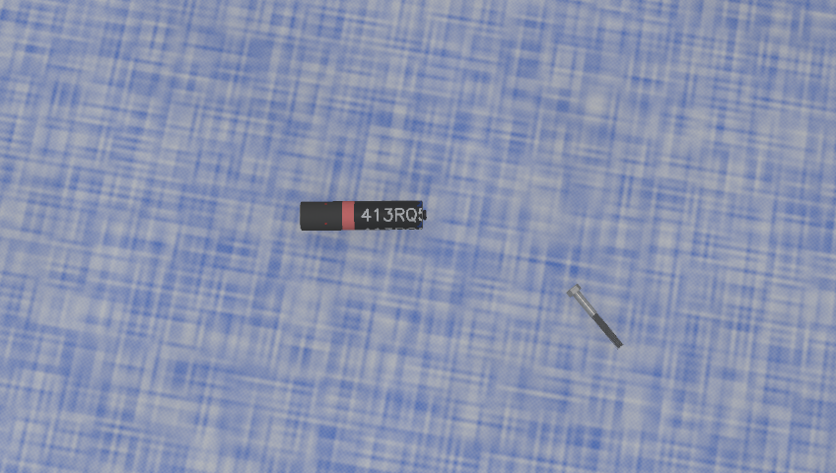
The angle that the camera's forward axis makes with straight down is 11°.
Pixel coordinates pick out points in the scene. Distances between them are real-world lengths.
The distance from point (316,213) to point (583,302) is 10.0 centimeters.
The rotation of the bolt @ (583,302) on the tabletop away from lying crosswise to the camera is 51°.
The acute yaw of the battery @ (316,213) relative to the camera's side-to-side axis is 1°.
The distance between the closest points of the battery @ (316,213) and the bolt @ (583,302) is 5.6 centimeters.
